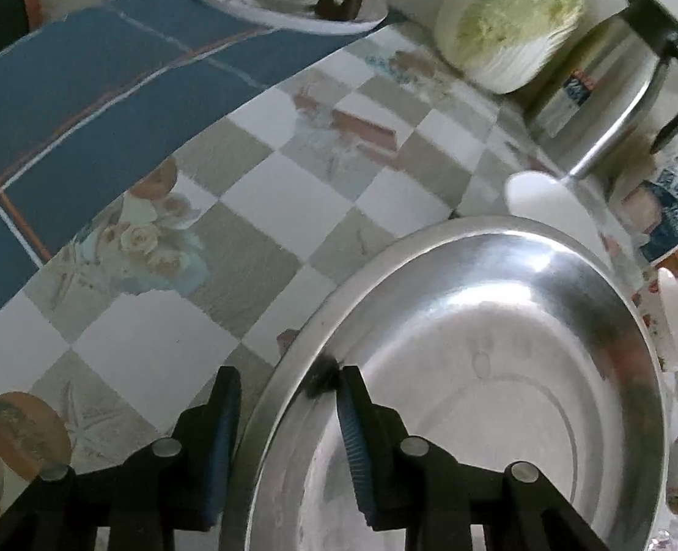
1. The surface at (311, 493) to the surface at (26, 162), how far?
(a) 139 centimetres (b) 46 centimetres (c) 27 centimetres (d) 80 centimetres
(c)
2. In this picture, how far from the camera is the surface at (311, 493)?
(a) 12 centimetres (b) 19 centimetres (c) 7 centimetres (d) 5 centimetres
(a)
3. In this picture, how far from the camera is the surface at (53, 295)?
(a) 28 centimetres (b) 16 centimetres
(b)
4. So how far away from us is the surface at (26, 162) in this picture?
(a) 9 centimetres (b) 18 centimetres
(b)
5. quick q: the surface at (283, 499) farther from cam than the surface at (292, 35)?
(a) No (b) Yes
(a)
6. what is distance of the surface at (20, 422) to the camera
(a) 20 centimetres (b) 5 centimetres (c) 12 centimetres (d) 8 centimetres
(c)
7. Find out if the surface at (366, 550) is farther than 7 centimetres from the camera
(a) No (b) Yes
(b)
